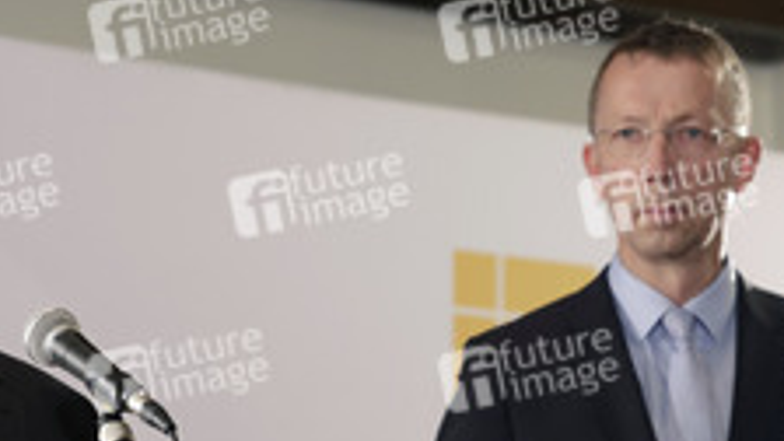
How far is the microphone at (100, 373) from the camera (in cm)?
276.4
